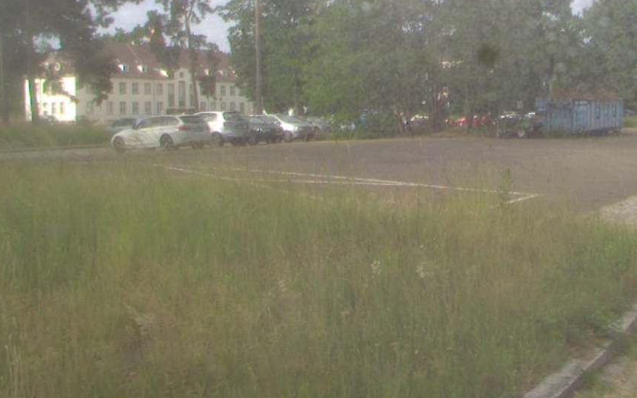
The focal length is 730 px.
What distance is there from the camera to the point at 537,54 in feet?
106

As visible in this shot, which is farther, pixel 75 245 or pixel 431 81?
pixel 431 81

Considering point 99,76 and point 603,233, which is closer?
point 603,233

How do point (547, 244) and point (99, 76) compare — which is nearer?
point (547, 244)

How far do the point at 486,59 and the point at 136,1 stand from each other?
13917 millimetres

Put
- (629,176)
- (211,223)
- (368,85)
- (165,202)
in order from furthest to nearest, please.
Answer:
1. (368,85)
2. (629,176)
3. (165,202)
4. (211,223)

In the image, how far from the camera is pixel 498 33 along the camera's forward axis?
95.8 ft

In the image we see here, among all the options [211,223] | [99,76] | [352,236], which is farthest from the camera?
[99,76]

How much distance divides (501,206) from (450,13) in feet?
84.0

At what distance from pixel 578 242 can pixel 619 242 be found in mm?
614

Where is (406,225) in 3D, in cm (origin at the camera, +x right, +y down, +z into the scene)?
(79, 23, 654)

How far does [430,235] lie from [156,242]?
86.6 inches

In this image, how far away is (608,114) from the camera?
3385 centimetres

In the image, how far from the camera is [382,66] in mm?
32386

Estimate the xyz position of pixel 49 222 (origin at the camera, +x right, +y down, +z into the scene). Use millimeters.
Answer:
(-2254, 169, 6735)

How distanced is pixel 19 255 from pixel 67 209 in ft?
2.40

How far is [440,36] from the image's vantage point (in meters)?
31.0

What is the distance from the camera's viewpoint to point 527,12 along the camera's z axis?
3127 cm

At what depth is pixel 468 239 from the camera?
6257 mm

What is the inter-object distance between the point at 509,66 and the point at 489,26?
14.8ft

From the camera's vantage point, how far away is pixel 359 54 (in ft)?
106

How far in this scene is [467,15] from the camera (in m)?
30.3

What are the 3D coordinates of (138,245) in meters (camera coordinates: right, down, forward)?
(-1.49, 0.37, 6.62)
